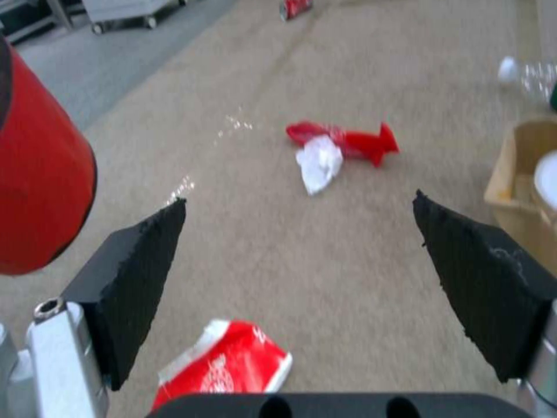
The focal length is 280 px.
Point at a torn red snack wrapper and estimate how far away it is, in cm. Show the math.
Position in the image: (232, 359)
Endpoints: (165, 367), (282, 350)
Size in the image = sqrt((282 - 165)^2 + (367 - 350)^2) = 118 px
Actual size ≈ 13.2 cm
Distance = focal length * actual size / size in the image = 280 * 13.2 / 118 = 31.3 cm
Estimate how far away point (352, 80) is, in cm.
70.8
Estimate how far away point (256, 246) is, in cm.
46.3
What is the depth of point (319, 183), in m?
0.500
